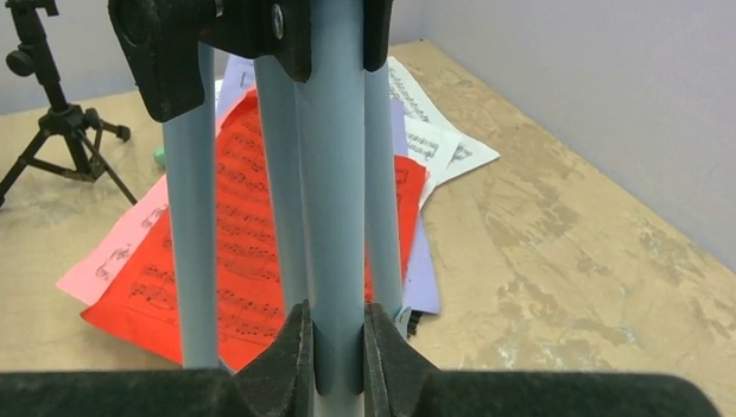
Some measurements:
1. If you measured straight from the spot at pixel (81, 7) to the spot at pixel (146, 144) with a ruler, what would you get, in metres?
about 0.195 m
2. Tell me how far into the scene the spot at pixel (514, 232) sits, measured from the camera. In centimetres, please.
about 50.0 cm
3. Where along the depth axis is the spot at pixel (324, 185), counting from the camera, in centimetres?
about 10.9 cm
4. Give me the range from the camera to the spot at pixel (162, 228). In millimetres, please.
about 410 mm
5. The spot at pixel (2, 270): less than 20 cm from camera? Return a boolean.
false
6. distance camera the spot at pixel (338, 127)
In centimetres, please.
about 10.7 cm
